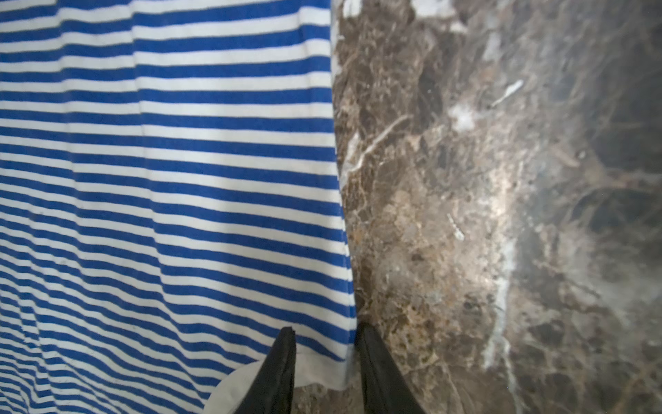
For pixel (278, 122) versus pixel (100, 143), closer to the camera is pixel (278, 122).
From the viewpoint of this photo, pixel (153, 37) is 99 mm away.
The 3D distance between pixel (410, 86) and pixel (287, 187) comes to 56 mm.
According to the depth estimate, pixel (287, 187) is 93 mm from the camera.
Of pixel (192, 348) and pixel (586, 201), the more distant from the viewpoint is pixel (192, 348).
